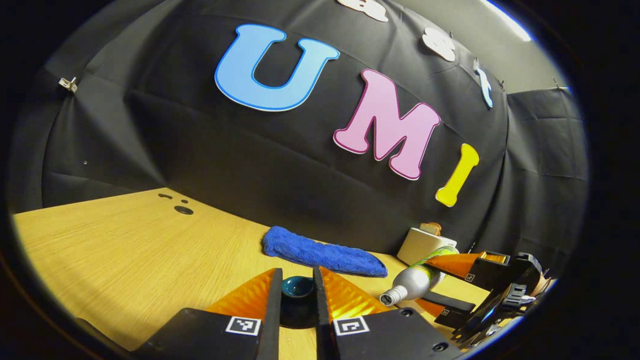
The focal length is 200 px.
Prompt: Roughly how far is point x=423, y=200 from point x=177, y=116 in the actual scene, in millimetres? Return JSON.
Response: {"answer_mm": 882}

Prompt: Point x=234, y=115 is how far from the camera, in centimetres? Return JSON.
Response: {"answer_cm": 46.4}

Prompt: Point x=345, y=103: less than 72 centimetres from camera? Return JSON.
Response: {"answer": true}

